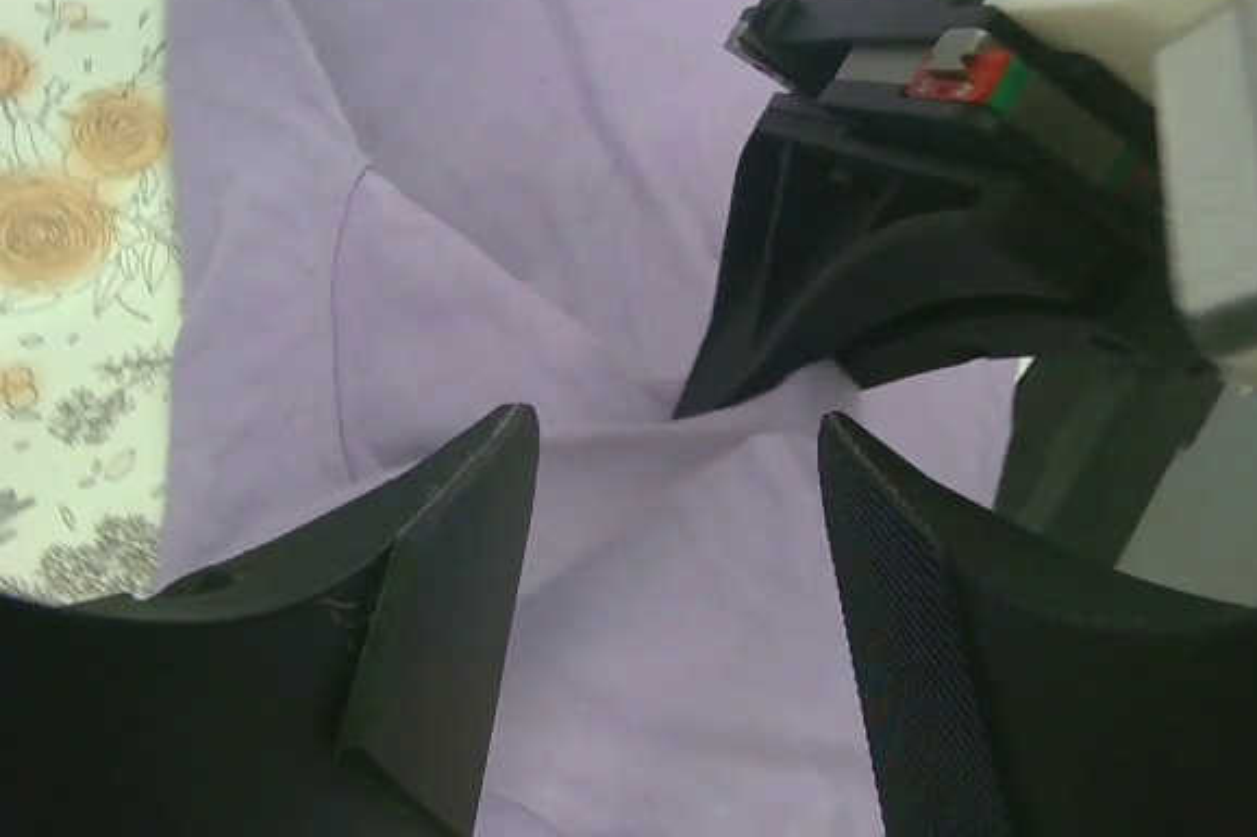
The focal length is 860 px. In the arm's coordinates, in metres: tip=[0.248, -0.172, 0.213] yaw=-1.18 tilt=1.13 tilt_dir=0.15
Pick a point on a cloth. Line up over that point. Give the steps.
Cloth: pixel (462, 109)
Spot straight below the gripper: (437, 459)
Gap right in the image: about 0.000 m
Gap up in the image: about 0.139 m
Image right, in the arm's axes = (cos(yaw), sin(yaw)) = (cos(-1.18), sin(-1.18)) = (0.381, -0.925)
Image up, in the arm's axes = (-sin(yaw), cos(yaw)) = (0.925, 0.381)
Move = gap right * image right + gap up * image up = 0.000 * (0.381, -0.925) + 0.139 * (0.925, 0.381) = (0.129, 0.053) m
New position = tip + move = (0.248, -0.172) + (0.129, 0.053) = (0.377, -0.119) m
Distance to move = sqrt(0.129^2 + 0.053^2) = 0.139 m
Lined up already (within 0.02 m)? 0.139 >= 0.02, so no
